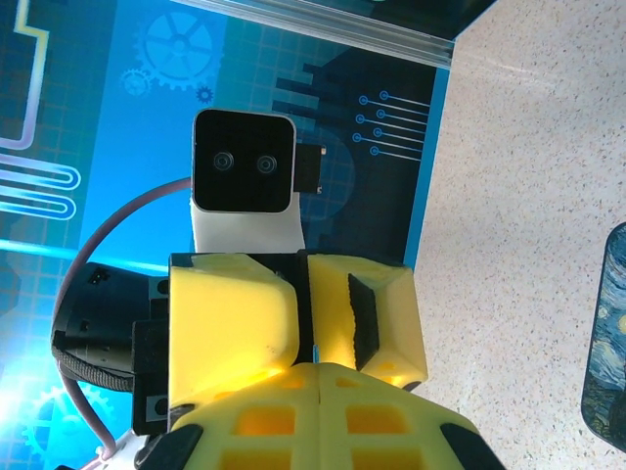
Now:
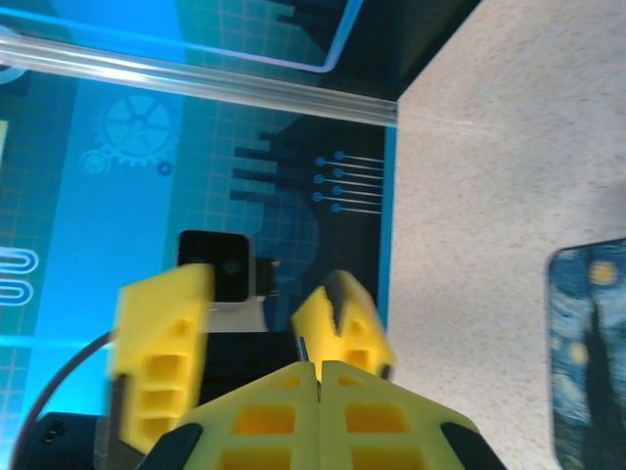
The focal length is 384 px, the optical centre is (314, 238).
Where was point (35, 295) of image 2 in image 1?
[78, 211]
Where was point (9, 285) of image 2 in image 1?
[54, 200]
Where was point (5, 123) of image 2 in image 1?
[46, 34]
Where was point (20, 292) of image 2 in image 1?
[64, 207]
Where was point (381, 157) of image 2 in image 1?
[428, 101]
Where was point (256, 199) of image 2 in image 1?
hidden
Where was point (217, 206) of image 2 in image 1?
hidden
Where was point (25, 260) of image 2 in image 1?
[69, 177]
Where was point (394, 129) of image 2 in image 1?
[446, 72]
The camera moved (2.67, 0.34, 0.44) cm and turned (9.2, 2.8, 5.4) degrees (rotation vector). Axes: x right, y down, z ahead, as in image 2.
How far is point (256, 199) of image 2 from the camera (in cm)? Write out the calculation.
Match in image 1: hidden, so can't triangulate
Depth by eye ≈ 74.2 cm
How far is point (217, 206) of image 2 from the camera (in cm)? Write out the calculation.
Match in image 1: hidden, so can't triangulate
Depth by eye ≈ 72.6 cm
